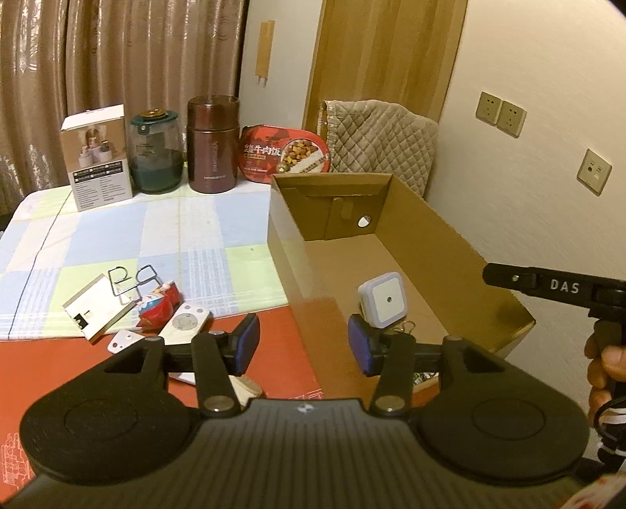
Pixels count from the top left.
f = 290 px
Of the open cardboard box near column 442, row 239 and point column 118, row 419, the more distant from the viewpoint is the open cardboard box near column 442, row 239.
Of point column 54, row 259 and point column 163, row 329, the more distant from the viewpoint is point column 54, row 259.
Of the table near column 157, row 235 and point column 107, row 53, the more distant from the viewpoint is point column 107, row 53.
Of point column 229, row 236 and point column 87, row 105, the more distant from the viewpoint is point column 87, row 105.
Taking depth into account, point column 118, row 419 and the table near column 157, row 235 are 47.3cm apart.
